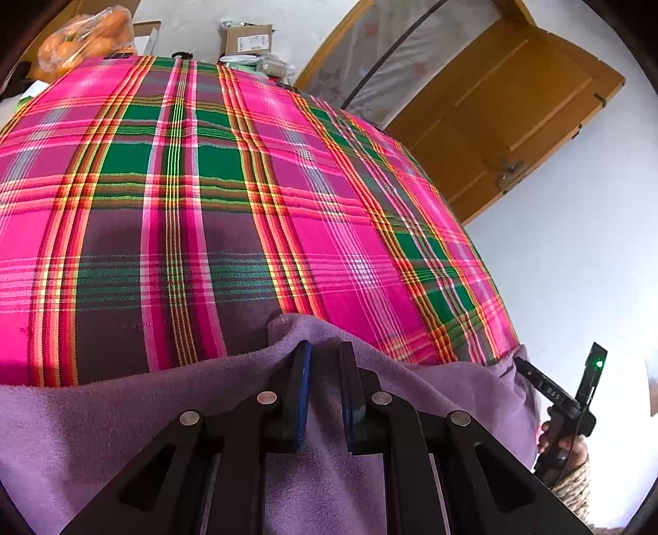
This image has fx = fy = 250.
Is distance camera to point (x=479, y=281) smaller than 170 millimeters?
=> No.
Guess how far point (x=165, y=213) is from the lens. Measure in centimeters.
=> 12.5 centimeters.
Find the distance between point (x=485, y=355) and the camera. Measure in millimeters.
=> 257 millimeters.
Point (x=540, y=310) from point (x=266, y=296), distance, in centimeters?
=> 135.5 centimeters.
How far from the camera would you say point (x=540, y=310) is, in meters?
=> 0.931 meters.
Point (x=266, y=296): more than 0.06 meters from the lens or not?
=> Yes.
